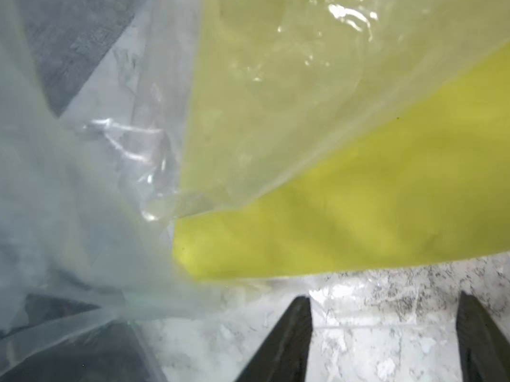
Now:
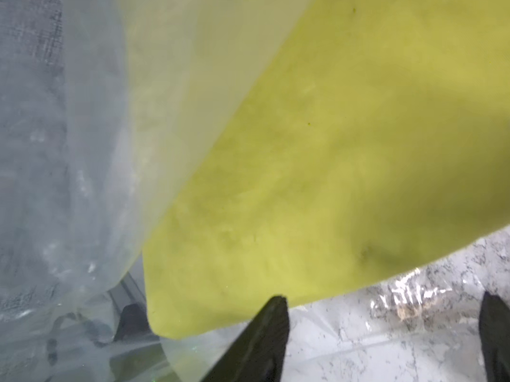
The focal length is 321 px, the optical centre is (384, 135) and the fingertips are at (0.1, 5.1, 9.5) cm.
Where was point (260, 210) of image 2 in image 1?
[333, 180]
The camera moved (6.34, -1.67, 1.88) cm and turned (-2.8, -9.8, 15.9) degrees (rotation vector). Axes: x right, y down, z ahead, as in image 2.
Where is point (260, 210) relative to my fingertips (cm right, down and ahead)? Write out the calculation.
Match in image 1: (333, 180)
Lens distortion: small
Corrected for the turn = (333, 180) rotated by (2.8, 9.8, -15.9) degrees = (400, 168)
Disparity in x = 400 − 260 = 140 px
Pixels from centre = 400 − 384 = 16 px
Depth = (focal length × move right − pixels from centre × move ahead) ÷ disparity = (321 × 6.34 − 16 × 1.88) ÷ 140 = (2035.14 − 30.08) ÷ 140 = 2005.06 ÷ 140 = 14.3 cm
Right of the camera ≈ -5.6 cm
Down from the camera ≈ 3.2 cm
Offset = (right, down, depth) − fingertips = (-5.6, 3.2, 14.3) − (0.1, 5.1, 9.5) = (-5.7, -1.9, 4.8) cm
Between the fingers? no
